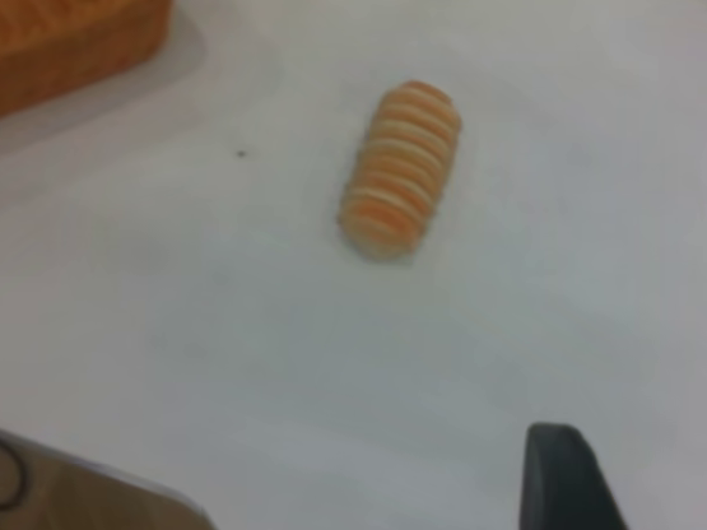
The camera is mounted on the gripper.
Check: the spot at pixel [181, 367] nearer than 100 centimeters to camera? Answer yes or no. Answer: Yes.
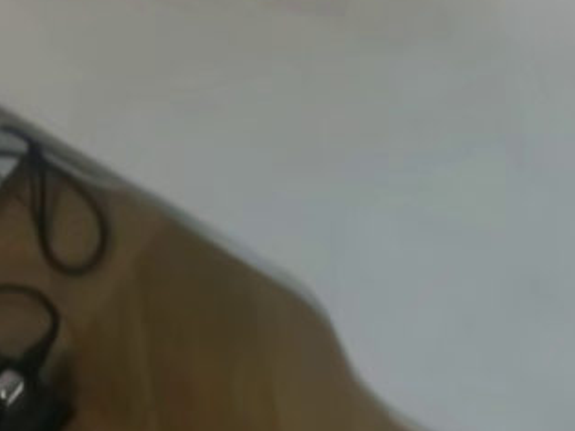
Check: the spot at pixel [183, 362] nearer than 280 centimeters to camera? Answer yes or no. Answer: Yes.
